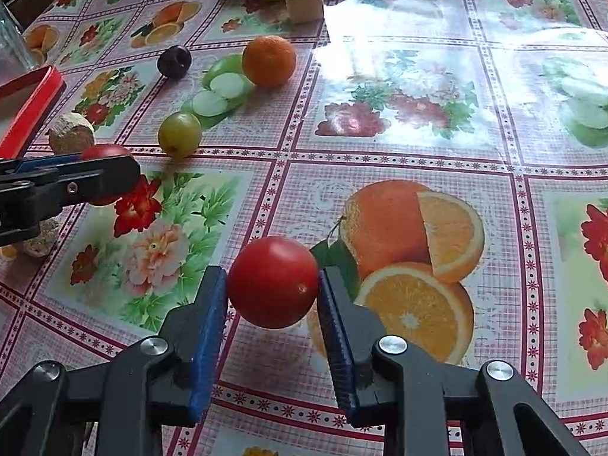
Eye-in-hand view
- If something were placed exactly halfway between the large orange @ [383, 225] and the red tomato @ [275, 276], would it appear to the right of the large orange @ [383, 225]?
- no
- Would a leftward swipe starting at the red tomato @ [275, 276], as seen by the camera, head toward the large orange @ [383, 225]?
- no
